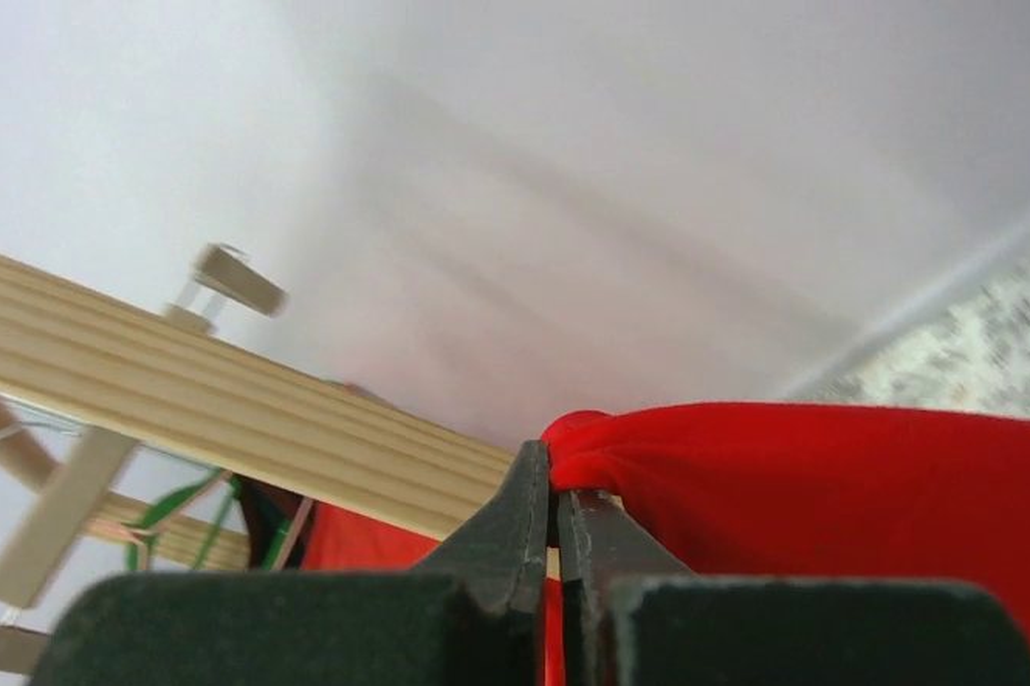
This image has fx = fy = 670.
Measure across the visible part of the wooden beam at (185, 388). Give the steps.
Real size: about 4.8 cm
Endpoints: (163, 446), (205, 338)
Apparent size = sqrt((205 - 163)^2 + (446 - 338)^2) = 116 px
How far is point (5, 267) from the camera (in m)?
0.256
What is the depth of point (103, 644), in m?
0.032
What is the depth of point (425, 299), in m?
0.604
